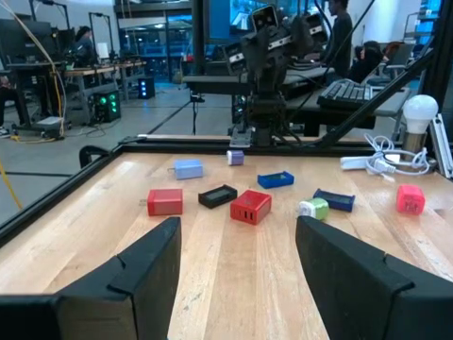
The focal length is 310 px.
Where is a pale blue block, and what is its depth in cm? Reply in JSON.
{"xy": [189, 166], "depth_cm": 63.1}
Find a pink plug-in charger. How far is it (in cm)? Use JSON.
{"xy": [411, 196], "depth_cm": 46.9}
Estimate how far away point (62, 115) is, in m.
4.384
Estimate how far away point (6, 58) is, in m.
3.792
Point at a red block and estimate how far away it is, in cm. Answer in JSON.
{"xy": [251, 206], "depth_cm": 46.1}
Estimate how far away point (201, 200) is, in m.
0.522
